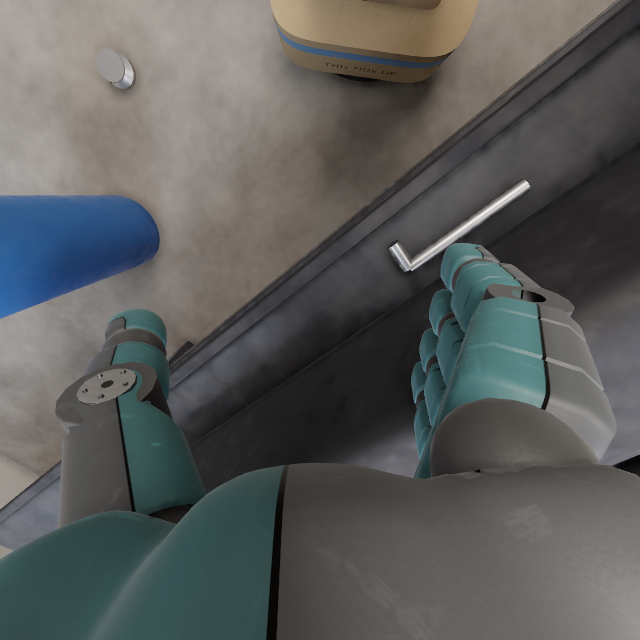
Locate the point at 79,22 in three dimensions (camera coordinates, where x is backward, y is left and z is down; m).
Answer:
(-0.824, 0.720, -0.891)

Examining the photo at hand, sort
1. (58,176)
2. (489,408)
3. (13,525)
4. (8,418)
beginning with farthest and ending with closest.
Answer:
1. (8,418)
2. (58,176)
3. (13,525)
4. (489,408)

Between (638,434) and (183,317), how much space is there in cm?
132.4

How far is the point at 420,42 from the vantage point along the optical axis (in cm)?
68.7

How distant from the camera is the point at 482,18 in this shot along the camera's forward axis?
81.2 centimetres

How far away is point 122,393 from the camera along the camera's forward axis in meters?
0.098

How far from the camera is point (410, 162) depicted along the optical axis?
0.966 metres

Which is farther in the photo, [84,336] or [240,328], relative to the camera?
[84,336]

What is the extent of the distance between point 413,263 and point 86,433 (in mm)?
310

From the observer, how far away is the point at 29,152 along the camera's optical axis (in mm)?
965

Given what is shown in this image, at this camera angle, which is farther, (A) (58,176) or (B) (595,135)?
(A) (58,176)

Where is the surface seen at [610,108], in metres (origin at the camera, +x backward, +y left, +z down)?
(-0.267, -0.282, -0.206)

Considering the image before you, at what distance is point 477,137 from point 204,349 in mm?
388

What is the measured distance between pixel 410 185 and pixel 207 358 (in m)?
0.323

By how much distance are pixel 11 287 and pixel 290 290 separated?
25.52 inches

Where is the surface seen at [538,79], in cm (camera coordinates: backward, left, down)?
(-24.8, -19.7, -21.7)

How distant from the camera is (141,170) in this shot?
3.231ft

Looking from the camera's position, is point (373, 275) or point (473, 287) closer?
point (473, 287)

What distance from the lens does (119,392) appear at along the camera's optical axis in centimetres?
9.8

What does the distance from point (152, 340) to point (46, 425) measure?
2028 mm

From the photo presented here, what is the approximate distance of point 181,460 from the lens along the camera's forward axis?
0.280ft

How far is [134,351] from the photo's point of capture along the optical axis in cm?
12.3

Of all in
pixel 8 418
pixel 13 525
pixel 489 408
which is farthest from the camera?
pixel 8 418
